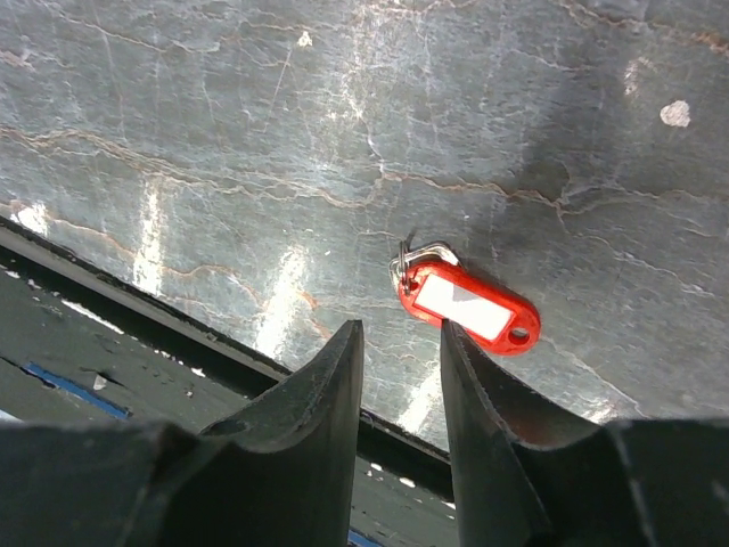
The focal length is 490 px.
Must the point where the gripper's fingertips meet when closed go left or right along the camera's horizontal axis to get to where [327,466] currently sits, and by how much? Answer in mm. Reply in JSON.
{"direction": "left", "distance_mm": 17}

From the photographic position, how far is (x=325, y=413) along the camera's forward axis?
8.3 centimetres

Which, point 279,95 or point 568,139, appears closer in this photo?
point 568,139

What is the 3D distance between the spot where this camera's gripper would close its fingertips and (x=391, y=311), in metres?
0.03

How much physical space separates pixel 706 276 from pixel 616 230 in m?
0.03

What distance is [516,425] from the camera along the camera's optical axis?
7.3 centimetres

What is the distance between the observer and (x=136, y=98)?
0.544ft

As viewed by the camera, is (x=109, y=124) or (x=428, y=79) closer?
(x=428, y=79)

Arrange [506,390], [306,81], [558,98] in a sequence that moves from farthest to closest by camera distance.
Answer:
[306,81]
[558,98]
[506,390]

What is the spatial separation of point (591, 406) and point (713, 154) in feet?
0.30

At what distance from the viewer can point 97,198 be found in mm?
195

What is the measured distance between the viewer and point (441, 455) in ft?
0.68

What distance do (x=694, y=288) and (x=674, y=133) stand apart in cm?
4.6

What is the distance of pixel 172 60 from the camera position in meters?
0.15

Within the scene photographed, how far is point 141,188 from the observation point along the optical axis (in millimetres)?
185

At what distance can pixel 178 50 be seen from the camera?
0.15 meters

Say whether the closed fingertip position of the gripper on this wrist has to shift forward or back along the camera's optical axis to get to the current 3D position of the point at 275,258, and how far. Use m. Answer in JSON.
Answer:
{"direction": "forward", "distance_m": 0.031}

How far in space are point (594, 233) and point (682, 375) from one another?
5.8 centimetres

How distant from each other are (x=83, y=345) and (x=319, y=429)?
0.21 m

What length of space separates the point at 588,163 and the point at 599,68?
0.078 feet

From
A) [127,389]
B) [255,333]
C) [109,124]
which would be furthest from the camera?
[127,389]

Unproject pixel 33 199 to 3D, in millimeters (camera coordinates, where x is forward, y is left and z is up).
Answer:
(208, 132, 29)

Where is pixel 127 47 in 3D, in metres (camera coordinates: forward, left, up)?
(0.157, 0.073, 0.070)

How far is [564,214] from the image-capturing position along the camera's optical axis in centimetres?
13.5

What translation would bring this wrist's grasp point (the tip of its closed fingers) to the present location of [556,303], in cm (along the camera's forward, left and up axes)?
(0.1, -4.9, 0.8)

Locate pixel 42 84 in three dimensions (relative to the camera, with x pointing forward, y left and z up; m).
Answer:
(0.176, 0.109, 0.064)

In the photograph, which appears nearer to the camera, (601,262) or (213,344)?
(601,262)
